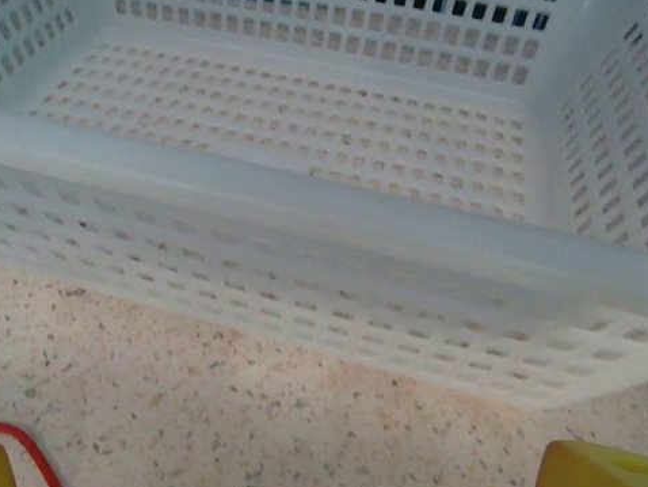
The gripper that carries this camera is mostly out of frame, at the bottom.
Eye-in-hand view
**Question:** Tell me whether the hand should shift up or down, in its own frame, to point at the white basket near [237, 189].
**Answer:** up

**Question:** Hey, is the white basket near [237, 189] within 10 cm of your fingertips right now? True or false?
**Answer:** true

